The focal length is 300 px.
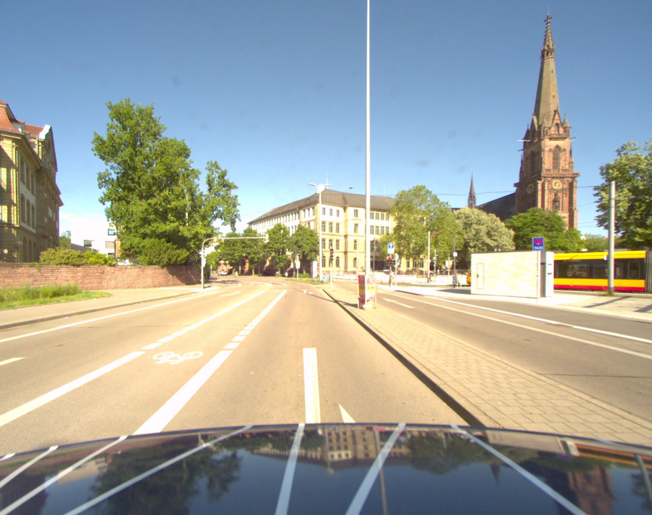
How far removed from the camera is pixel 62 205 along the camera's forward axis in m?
57.7

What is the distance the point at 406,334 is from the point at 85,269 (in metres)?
26.8

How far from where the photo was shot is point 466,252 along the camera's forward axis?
234 ft

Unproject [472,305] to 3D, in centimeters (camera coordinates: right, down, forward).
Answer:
(730, 245, 1556)

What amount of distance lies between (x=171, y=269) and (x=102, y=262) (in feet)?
24.9

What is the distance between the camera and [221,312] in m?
12.4

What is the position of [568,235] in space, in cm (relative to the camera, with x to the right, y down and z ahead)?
(6361, -561, 8503)

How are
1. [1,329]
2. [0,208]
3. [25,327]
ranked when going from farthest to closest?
[0,208] → [25,327] → [1,329]

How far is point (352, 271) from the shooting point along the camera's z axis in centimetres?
7114

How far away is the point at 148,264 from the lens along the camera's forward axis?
2931 centimetres

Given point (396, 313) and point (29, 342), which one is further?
point (396, 313)

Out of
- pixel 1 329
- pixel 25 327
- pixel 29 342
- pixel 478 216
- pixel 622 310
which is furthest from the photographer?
pixel 478 216

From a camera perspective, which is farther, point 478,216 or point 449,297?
point 478,216

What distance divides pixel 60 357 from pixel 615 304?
76.4 feet

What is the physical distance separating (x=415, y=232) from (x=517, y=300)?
47.4m

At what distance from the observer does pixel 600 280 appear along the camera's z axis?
2505 centimetres

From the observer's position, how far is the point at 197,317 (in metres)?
11.2

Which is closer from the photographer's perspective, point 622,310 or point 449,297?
point 622,310

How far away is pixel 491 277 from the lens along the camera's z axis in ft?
65.6

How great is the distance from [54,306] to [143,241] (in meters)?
18.0

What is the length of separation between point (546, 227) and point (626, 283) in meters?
67.1

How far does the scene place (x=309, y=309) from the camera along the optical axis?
13111 millimetres

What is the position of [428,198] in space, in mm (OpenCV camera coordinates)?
(22273, -12845, 69041)
